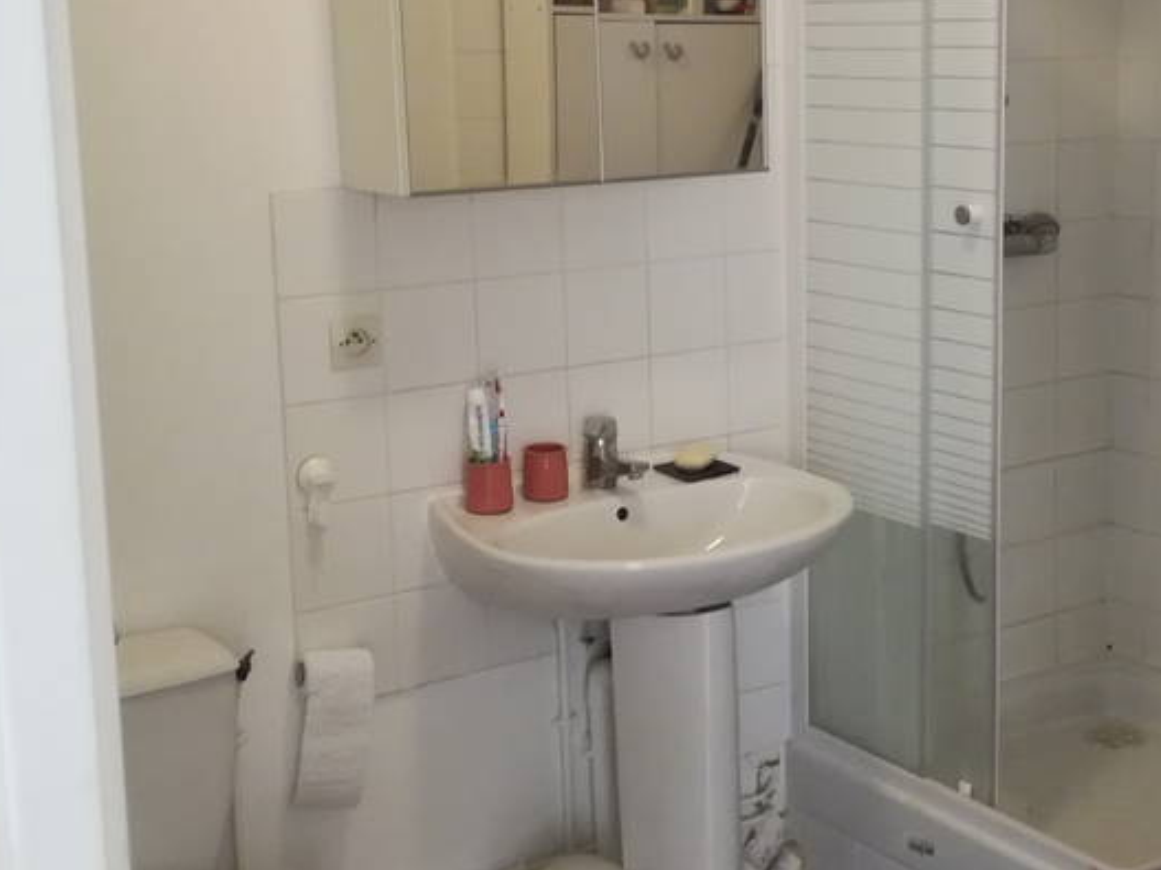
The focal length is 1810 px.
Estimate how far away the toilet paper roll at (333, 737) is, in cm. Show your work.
Edges: (338, 647), (330, 808)
Real span ≈ 23.0 cm
Span in the image = √((338 − 330)² + (808 − 647)²) = 161 px
Distance from the camera = focal length × real span ÷ span in the image = 1810 × 23.0 ÷ 161 = 258.6 cm
